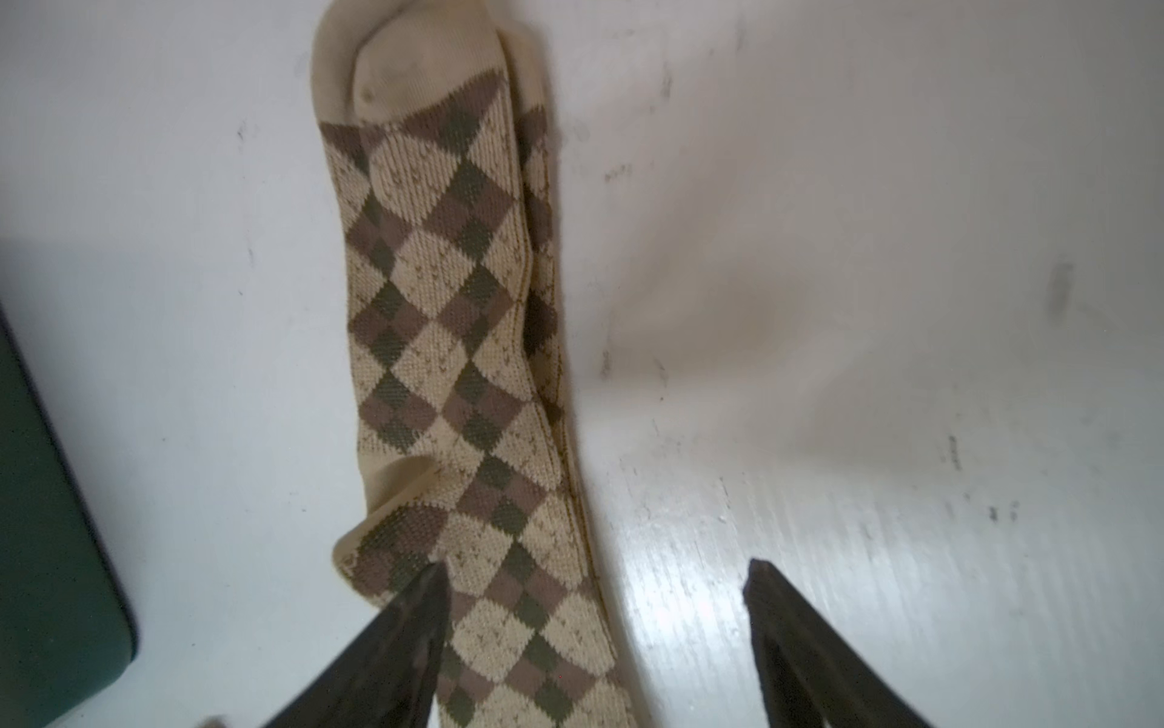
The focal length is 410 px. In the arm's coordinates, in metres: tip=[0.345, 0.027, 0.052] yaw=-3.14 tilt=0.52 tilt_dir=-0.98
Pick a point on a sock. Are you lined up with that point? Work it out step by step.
Sock: at (462, 468)
Going straight down, the gripper lands at: (631, 505)
Gap right in the image ≈ -0.059 m
Gap up in the image ≈ 0.009 m
Image right, in the arm's axes = (cos(yaw), sin(yaw)) = (cos(-3.14), sin(-3.14)) = (-1.000, -0.002)
Image up, in the arm's axes = (-sin(yaw), cos(yaw)) = (0.002, -1.000)
Move = gap right × image right + gap up × image up = -0.059 × (-1.000, -0.002) + 0.009 × (0.002, -1.000) = (0.059, -0.009) m
Goal = tip + move = (0.345, 0.027) + (0.059, -0.009) = (0.404, 0.018) m
Length of the move = √(0.059² + (-0.009)²) = 0.060 m
Lined up (within 0.02 m)? 0.060 ≥ 0.02, so no
